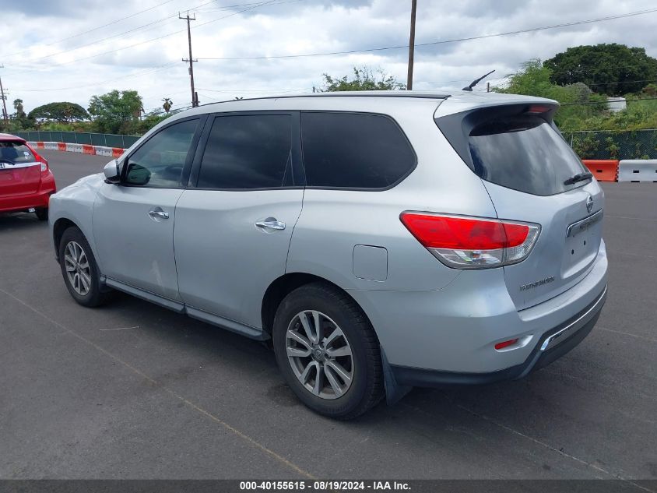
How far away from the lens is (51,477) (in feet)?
9.49

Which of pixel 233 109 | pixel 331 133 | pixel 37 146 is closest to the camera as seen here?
pixel 331 133

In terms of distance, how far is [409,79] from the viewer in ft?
84.5

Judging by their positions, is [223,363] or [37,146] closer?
[223,363]

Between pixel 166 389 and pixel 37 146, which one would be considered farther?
pixel 37 146

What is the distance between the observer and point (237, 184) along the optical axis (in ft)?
12.3

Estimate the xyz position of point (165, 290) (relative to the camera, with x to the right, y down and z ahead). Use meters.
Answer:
(-1.22, 0.33, 4.32)

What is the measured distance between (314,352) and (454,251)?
1.08 m

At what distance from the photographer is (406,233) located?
2.82 m

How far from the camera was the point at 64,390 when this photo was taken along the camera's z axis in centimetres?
379

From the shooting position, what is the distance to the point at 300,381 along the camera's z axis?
11.4ft

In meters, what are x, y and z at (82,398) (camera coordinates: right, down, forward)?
(-1.57, 0.97, 3.68)

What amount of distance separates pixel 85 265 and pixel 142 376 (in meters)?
1.72

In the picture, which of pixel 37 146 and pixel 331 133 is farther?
pixel 37 146

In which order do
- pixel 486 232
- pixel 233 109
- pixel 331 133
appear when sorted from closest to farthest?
pixel 486 232 → pixel 331 133 → pixel 233 109

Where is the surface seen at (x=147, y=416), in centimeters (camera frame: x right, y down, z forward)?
(-108, 101, 344)

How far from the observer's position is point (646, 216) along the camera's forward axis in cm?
980

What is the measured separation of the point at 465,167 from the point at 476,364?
0.96 m

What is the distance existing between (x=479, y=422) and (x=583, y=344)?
5.02 ft

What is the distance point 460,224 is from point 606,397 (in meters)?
1.74

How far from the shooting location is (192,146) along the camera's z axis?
415 cm

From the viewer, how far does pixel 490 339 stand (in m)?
2.72

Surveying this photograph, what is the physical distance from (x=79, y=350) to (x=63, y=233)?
5.13 feet
